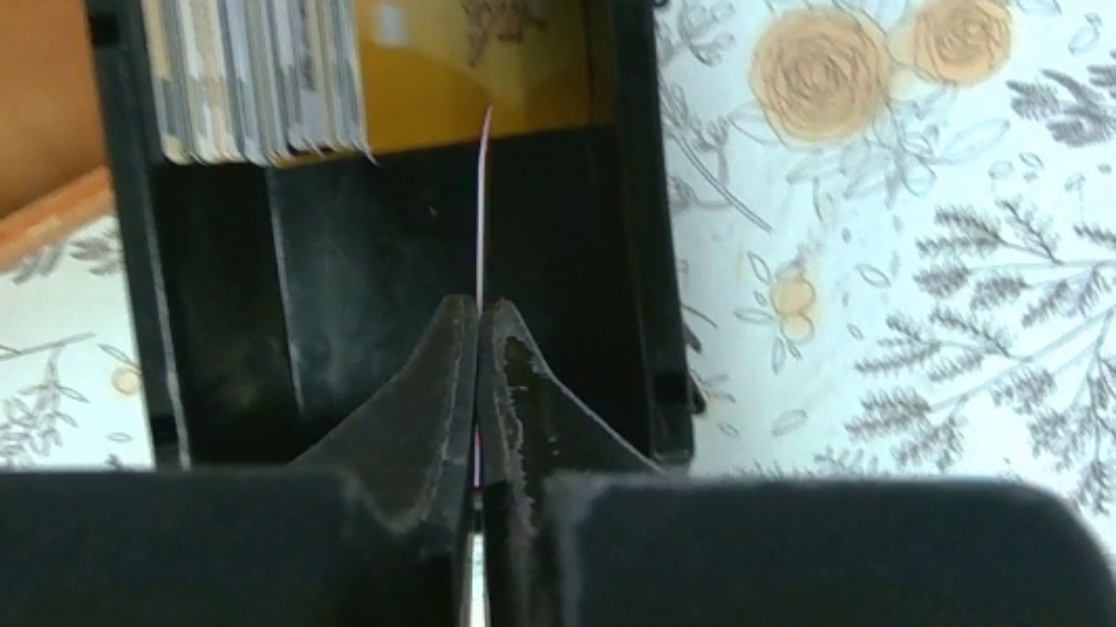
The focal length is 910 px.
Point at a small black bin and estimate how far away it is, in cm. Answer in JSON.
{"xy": [295, 266], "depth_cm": 27.3}
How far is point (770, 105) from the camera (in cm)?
26.1
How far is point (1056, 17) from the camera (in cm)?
25.3
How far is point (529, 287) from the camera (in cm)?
26.9
